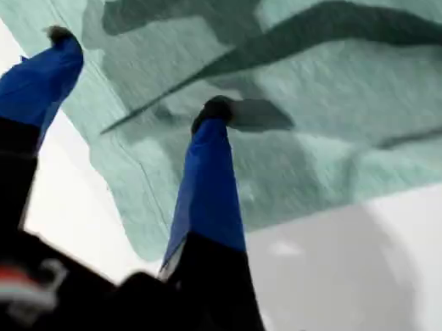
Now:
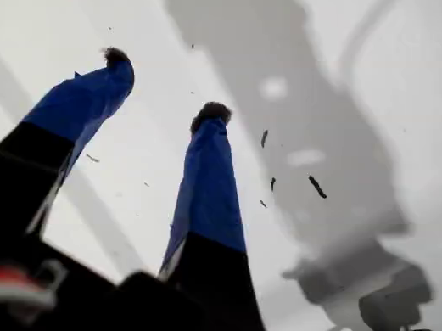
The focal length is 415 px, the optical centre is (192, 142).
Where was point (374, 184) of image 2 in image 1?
out of view
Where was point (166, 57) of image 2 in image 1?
[153, 236]
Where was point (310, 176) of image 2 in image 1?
out of view
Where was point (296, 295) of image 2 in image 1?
out of view
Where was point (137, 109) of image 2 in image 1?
[120, 271]
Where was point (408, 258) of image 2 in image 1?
out of view
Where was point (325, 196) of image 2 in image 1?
out of view
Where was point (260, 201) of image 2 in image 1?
out of view
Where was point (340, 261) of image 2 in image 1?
out of view
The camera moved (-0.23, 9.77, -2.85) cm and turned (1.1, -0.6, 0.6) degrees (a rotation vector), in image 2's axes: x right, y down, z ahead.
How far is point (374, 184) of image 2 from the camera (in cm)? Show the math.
Same point in image 1: out of view, so can't triangulate
Estimated depth ≈ 22.1 cm
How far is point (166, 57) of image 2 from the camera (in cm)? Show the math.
Same point in image 1: (153, 236)
Lens distortion: small
With the camera's turn undone = (153, 236) rotated by (-1.1, 0.6, -0.6) degrees = (158, 245)
Disparity in y = 245 - 57 = 188 px
Pixels from centre = 245 - 142 = 103 px
Depth = (focal length × move down - pixels from centre × move ahead) / disparity = (415 × 9.77 - 103 × (-2.85)) / 188 = (4054.55 - (-293.55)) / 188 = 4348.1 / 188 = 23.1 cm
